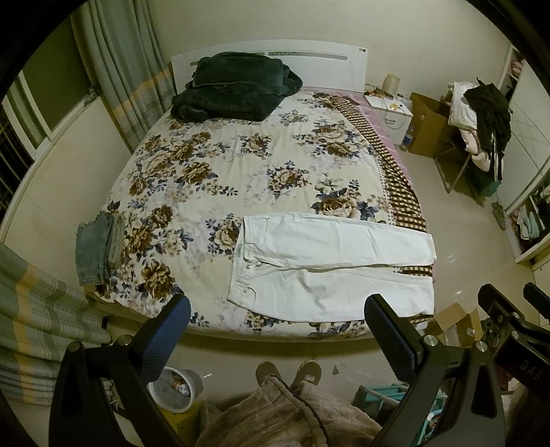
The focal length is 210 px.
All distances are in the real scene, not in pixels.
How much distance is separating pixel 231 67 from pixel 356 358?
2199mm

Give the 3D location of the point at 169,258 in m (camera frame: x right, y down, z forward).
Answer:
(-0.456, 0.101, 0.805)

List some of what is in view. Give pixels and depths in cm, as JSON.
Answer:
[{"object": "bed", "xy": [213, 179], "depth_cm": 100.5}]

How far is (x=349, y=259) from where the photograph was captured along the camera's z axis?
0.794 metres

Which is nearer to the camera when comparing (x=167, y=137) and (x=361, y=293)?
(x=361, y=293)

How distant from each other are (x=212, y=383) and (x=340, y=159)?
1.461 m

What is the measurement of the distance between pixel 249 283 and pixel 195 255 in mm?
253

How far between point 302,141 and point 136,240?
3.422 ft

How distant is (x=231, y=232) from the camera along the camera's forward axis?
859mm

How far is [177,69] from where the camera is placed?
1.440 meters

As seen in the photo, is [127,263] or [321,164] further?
[321,164]

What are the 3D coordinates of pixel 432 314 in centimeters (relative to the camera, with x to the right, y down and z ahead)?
(68.5, 35.6, 69.7)

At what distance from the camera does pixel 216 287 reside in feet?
2.515

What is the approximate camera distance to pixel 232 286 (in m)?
0.768

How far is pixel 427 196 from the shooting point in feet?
5.377

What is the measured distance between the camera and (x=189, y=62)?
55.17 inches

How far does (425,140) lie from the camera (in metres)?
1.704

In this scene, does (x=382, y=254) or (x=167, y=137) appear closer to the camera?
(x=382, y=254)
